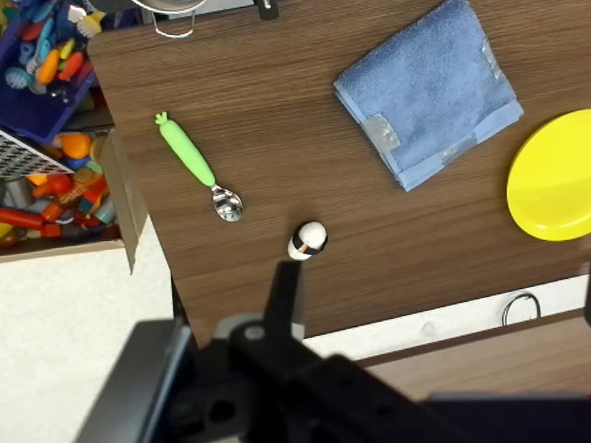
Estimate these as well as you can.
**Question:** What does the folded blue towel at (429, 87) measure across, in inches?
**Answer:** Somewhere near 6.4 in.

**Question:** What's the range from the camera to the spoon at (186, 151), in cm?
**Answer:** 56.7 cm.

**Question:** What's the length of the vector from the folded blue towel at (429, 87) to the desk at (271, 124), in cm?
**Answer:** About 18.1 cm.

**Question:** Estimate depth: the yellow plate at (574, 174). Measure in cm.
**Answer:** The depth is 67.8 cm.

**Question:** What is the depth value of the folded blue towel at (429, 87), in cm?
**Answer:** Somewhere near 57.2 cm.

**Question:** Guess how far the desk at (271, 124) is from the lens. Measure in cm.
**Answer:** I'd estimate 59.5 cm.

